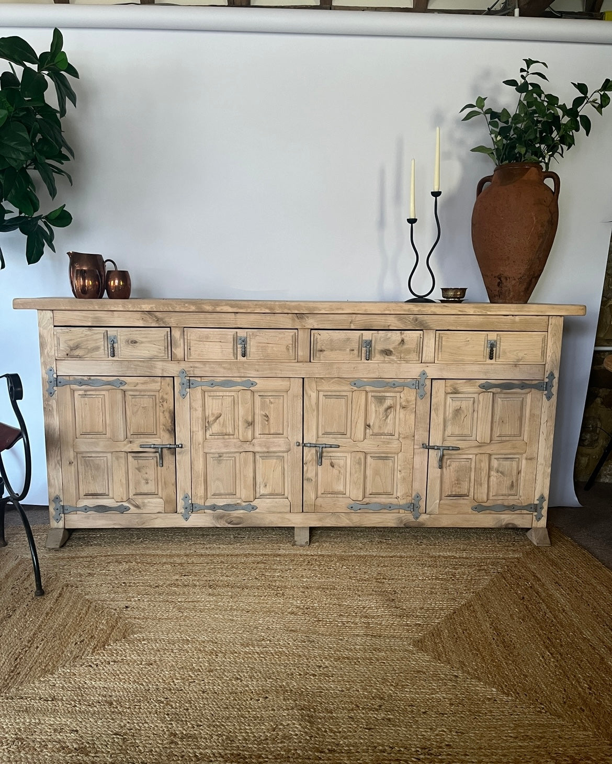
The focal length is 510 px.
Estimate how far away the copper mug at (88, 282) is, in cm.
186.6
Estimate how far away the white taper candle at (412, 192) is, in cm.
199.5
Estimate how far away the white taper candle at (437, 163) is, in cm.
191.9
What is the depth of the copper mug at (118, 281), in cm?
193.8
